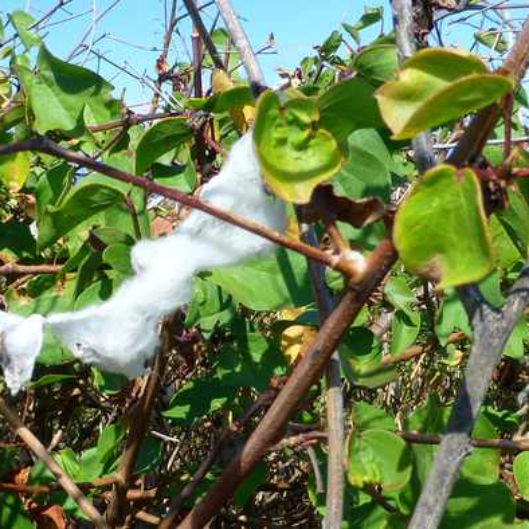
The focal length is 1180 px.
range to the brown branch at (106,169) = 30 centimeters
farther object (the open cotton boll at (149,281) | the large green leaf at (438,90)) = the open cotton boll
